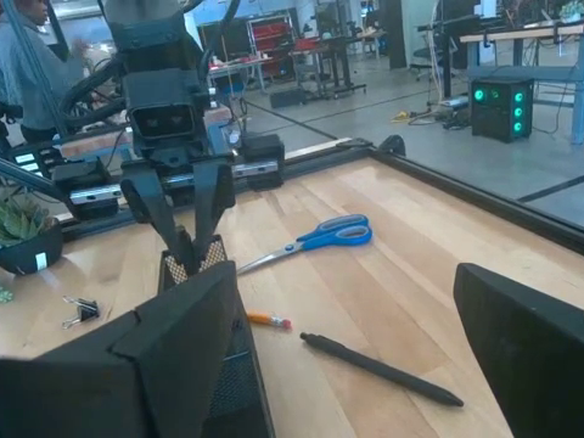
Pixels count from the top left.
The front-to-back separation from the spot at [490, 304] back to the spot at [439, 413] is 0.179 m.
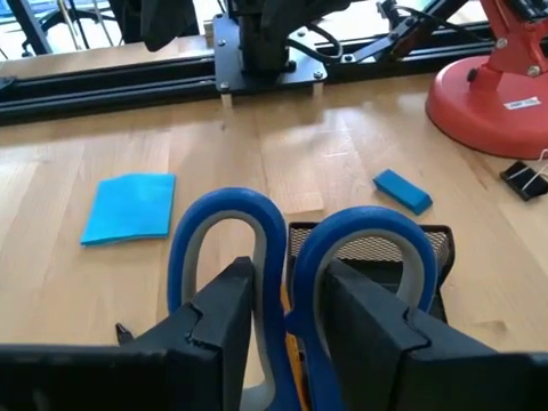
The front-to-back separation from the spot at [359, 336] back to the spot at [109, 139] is 0.323 m.
